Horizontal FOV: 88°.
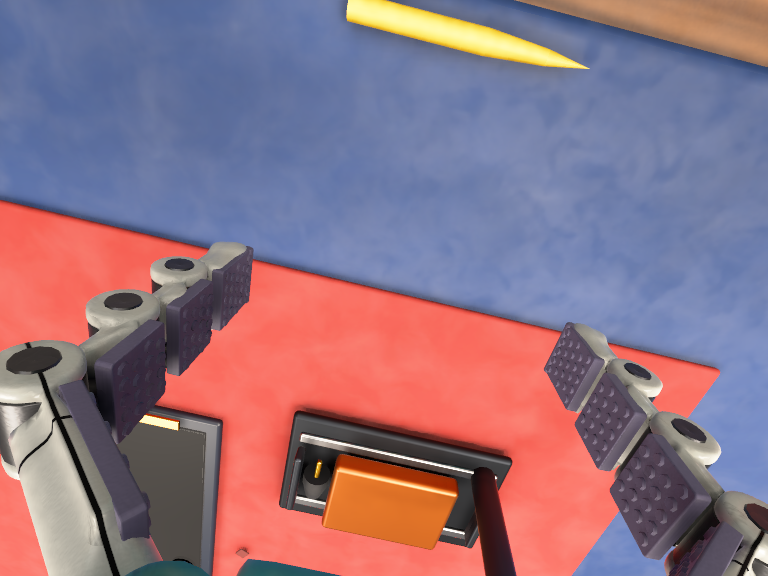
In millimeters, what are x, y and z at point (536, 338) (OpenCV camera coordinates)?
(132, 44, 344)

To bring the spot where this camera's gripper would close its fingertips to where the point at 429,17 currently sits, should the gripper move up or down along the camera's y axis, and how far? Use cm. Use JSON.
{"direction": "up", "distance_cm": 17.6}

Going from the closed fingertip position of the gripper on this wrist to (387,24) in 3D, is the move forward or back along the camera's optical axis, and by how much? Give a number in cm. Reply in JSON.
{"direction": "forward", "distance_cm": 10.1}

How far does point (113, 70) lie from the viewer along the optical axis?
0.931 feet

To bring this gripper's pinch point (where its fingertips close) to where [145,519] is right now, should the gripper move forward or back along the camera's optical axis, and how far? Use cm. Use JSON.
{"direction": "back", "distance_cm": 9.3}

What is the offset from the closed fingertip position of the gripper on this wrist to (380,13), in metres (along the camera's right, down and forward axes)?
(-0.010, -0.178, 0.097)

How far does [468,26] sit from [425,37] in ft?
0.088

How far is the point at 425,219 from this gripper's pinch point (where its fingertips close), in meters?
0.178

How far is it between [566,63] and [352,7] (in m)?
0.140

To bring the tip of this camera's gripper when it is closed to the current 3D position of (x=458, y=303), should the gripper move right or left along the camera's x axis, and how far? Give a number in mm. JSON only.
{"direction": "right", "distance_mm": 56}

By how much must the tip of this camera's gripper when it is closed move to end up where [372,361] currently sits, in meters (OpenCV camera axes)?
(-0.019, 0.059, 0.216)

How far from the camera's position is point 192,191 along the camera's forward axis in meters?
0.317

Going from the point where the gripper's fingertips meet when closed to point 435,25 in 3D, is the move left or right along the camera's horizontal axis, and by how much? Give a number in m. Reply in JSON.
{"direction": "right", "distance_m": 0.024}

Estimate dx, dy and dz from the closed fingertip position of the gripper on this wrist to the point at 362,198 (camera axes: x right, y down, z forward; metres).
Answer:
(-0.025, -0.078, 0.161)

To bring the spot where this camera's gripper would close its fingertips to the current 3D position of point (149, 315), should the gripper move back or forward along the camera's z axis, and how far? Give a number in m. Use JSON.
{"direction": "back", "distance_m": 0.056}

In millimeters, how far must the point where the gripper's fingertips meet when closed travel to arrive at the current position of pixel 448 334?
207

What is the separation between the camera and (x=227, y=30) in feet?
0.882

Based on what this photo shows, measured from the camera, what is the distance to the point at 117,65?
282 mm

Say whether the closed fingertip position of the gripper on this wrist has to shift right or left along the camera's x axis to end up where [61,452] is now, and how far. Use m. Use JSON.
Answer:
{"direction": "left", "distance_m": 0.058}
